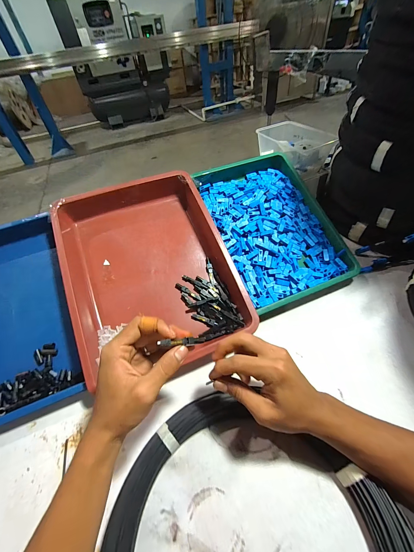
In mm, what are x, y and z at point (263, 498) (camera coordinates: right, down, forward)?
(63, 249, 264)

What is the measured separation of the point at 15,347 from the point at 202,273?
33.0 centimetres

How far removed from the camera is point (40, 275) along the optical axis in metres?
0.43

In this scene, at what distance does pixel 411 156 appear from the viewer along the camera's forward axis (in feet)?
1.20

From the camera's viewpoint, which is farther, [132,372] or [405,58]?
[405,58]

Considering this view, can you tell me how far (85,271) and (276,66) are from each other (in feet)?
2.26

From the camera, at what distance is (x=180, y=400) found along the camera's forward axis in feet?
1.12

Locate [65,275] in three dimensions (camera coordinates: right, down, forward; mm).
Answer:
(-225, -1, 374)

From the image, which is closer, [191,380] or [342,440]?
[342,440]

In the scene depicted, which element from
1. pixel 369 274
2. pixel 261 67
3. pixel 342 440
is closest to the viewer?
pixel 342 440

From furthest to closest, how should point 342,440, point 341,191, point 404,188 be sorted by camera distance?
point 341,191 > point 404,188 > point 342,440

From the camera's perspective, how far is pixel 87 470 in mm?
211

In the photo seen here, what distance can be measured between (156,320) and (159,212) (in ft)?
0.98

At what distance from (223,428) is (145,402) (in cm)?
14.9

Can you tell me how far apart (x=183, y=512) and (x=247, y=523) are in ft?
0.23

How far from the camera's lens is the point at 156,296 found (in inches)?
16.78

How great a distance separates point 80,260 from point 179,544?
41.2 centimetres

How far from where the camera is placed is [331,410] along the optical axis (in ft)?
0.83

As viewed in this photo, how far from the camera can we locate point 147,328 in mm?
253

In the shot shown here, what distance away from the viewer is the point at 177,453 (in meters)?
0.30

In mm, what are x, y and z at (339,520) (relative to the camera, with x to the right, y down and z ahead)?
(139, 255, 246)

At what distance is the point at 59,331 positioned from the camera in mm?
397

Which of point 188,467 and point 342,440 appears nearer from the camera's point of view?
point 342,440
